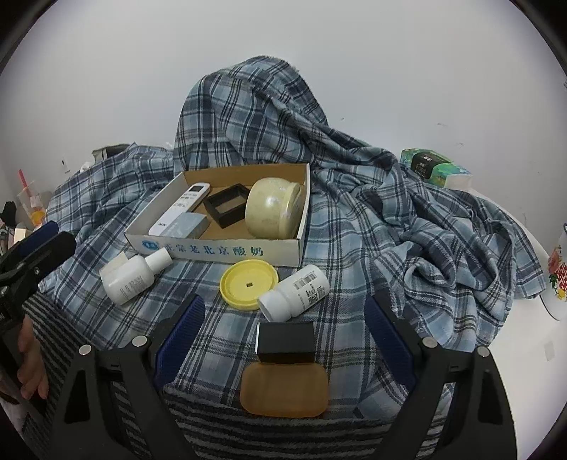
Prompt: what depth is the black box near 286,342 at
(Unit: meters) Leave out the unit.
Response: 0.137

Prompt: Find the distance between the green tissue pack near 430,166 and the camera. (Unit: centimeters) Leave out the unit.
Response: 31.2

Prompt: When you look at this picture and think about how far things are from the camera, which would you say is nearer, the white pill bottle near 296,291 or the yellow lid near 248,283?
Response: white pill bottle

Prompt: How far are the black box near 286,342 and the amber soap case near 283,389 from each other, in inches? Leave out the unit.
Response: 1.4

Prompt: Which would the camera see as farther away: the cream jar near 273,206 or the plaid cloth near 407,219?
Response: plaid cloth

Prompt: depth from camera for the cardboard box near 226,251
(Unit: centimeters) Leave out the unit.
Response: 22.6

